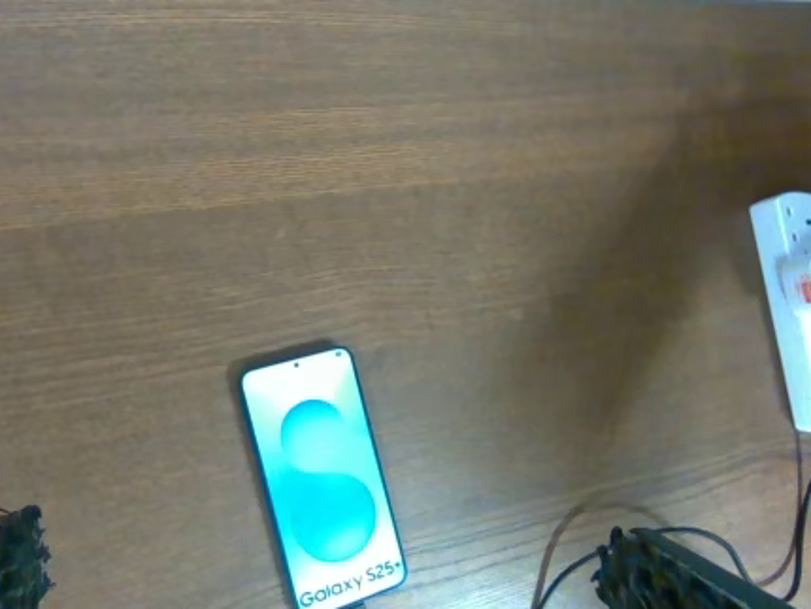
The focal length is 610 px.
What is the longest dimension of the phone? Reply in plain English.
The real-world length of the phone comes to approximately 6.3 inches.
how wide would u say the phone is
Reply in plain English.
Measured across, the phone comes to 2.9 inches.
